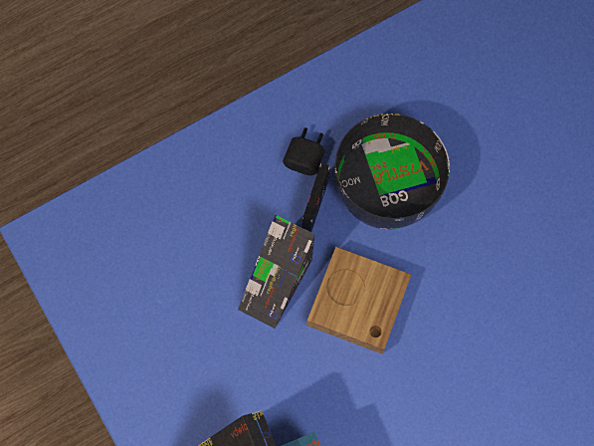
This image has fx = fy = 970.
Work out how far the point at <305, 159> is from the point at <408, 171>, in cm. 11.9 centimetres.
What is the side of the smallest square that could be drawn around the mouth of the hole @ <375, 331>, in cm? 1.3 centimetres.
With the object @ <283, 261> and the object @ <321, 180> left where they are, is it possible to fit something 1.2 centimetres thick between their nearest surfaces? Yep.
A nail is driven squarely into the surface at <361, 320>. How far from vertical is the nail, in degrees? 0°.
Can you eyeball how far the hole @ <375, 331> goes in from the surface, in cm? 1.5 centimetres.
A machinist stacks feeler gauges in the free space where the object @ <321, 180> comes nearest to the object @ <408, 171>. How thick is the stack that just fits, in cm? 0.5 centimetres.
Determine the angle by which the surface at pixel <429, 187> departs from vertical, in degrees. 90°.
